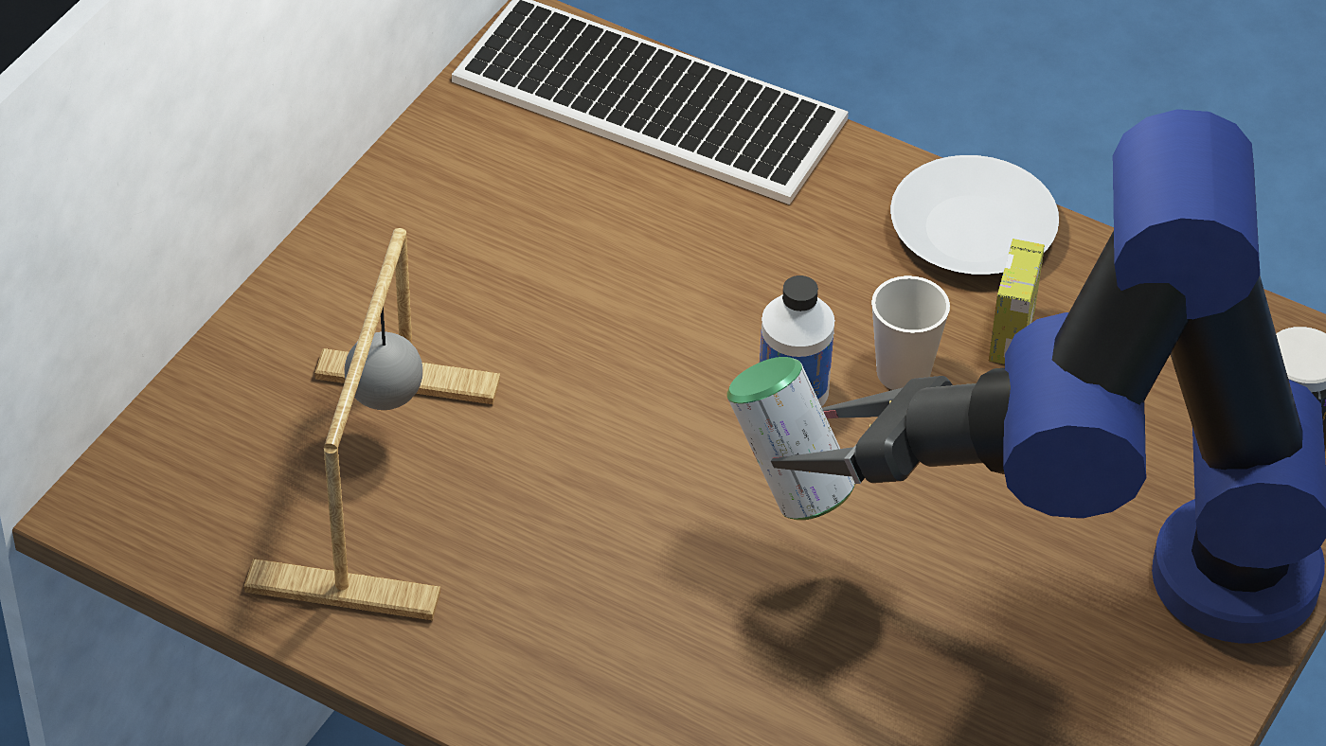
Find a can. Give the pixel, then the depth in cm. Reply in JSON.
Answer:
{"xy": [788, 430], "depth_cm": 269.7}

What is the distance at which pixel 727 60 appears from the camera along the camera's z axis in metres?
4.33

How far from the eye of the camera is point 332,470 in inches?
105.08

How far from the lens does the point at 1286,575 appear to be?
2.78 metres

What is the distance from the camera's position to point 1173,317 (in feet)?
8.20

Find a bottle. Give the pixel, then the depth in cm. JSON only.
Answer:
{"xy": [800, 331], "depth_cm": 286.7}

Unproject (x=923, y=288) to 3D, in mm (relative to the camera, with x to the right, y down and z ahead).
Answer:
(228, -74, 2933)

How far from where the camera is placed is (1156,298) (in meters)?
2.49

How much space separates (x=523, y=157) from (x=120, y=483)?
0.53 metres

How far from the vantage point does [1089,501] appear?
2542 mm

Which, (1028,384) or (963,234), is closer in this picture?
(1028,384)

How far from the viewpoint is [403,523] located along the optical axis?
2.85 m

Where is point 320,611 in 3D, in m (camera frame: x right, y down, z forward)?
(-0.284, 0.198, 2.782)

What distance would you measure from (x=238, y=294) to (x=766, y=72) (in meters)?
1.43

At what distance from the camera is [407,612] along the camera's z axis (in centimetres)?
277.2

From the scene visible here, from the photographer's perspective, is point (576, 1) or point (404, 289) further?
point (576, 1)

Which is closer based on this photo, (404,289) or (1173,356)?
(1173,356)

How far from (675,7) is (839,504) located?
69.93 inches

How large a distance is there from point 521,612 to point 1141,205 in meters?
0.65
